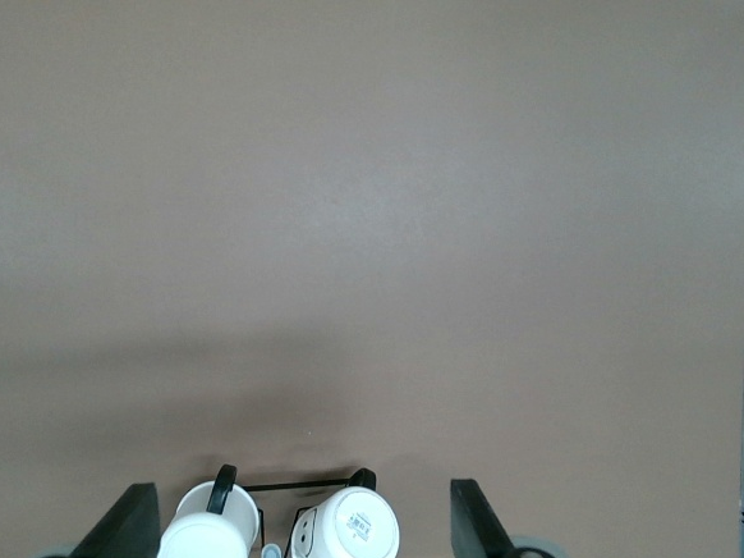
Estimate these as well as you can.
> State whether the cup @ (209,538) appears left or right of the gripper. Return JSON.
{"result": "left"}
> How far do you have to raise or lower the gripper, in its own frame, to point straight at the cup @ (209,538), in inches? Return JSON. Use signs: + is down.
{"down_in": 7.5}
